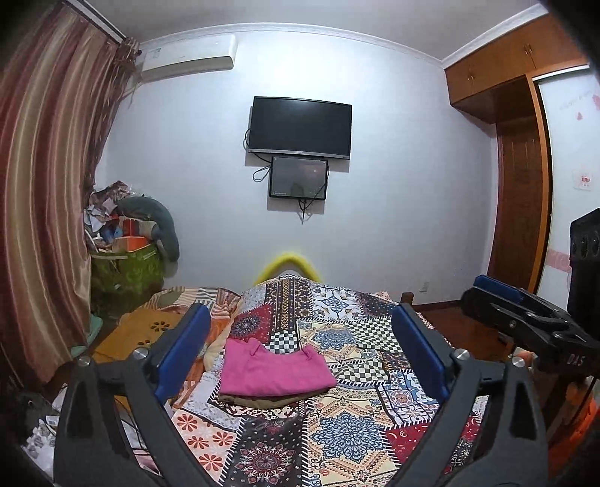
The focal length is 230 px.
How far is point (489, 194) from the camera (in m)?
1.792
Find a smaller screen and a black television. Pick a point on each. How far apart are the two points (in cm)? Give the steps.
Smaller screen: at (299, 177), depth ≈ 154.4 cm
Black television: at (300, 127), depth ≈ 148.4 cm
Difference in the image plane ≈ 36.1 cm
Depth difference = 154.4 − 148.4 = 6.0 cm
Straight-line distance = √(difference in the image plane² + depth difference²) = √(36.1² + 6.0²) = 36.6 cm
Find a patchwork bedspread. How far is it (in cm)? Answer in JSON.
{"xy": [349, 430], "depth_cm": 30.1}
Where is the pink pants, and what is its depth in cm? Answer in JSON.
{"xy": [275, 371], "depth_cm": 47.1}
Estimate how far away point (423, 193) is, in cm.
172.5
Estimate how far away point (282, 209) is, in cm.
165.6
